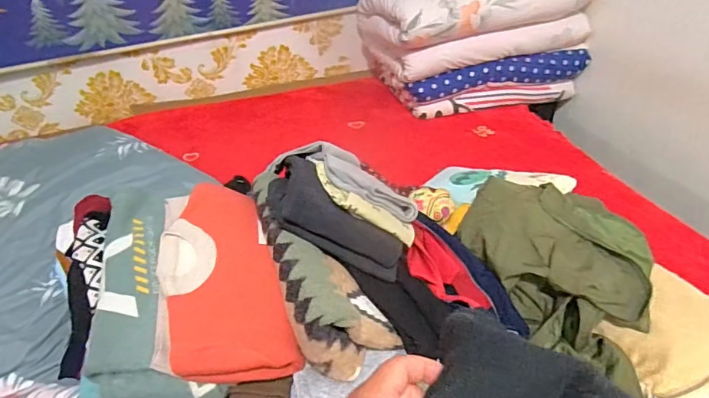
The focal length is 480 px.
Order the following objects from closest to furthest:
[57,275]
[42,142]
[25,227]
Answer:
[57,275]
[25,227]
[42,142]

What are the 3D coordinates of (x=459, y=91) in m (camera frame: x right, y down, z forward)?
(0.364, -0.380, 1.701)

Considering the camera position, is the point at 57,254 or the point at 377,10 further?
the point at 377,10

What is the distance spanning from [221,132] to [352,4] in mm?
746

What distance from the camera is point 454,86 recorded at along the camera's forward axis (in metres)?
1.683

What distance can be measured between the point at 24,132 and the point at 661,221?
2.101 m

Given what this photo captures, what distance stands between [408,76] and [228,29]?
745 mm

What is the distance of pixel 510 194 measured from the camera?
100.8 cm

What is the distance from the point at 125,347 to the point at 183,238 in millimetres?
216

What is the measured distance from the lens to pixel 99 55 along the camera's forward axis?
1.679m

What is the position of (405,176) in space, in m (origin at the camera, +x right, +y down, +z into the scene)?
(0.152, -0.071, 1.471)

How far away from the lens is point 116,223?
90.2 cm

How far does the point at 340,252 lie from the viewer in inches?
34.34

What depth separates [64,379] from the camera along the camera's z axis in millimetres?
868

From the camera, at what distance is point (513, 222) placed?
37.81 inches

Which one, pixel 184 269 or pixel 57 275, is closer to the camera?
pixel 184 269

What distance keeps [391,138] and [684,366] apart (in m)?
0.977

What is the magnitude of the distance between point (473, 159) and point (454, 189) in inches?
14.10

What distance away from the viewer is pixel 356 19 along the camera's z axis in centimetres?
190.7

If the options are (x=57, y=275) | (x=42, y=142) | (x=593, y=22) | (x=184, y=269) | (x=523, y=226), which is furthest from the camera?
(x=593, y=22)

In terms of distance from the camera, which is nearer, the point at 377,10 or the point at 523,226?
the point at 523,226

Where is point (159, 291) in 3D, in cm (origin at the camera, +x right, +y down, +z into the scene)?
(-34.1, 16.3, 81.1)

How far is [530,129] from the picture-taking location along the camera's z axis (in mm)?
1547
